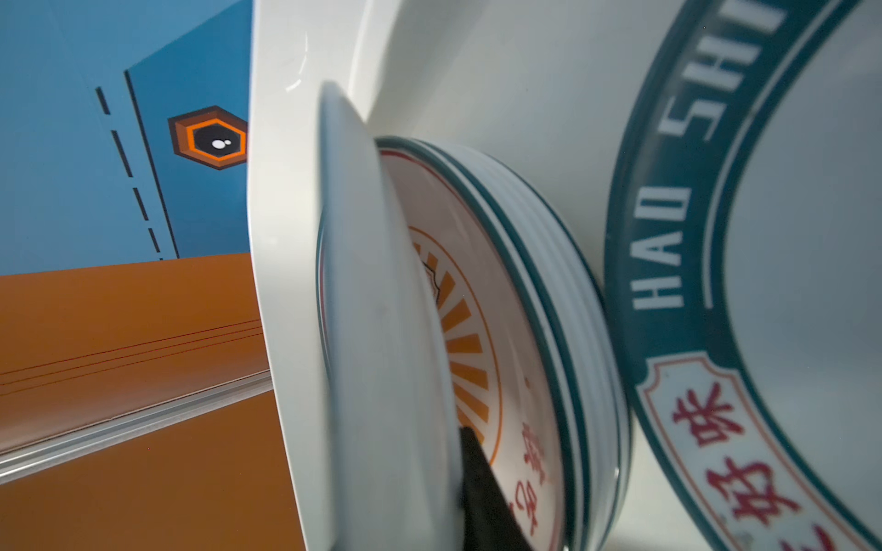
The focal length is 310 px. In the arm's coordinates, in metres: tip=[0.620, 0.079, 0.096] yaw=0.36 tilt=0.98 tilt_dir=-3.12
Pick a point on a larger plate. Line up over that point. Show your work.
Larger plate: pixel (745, 267)
Going straight down, the gripper lands at: (496, 405)
Offset right in the picture ≈ 0.053 m
Offset up in the picture ≈ 0.054 m
Picture right, in the arm's axes = (cos(yaw), sin(yaw)) = (cos(0.36), sin(0.36)) = (0.936, 0.352)
Picture up, in the arm's axes = (-sin(yaw), cos(yaw)) = (-0.352, 0.936)
Move = offset right · picture right + offset up · picture up = 0.053 · (0.936, 0.352) + 0.054 · (-0.352, 0.936) = (0.031, 0.069) m
New position = tip + move = (0.620, 0.079) + (0.031, 0.069) = (0.651, 0.148) m
Length of the move = √(0.031² + 0.069²) = 0.076 m
Lined up to begin with (within 0.02 m)? 0.076 ≥ 0.02, so no
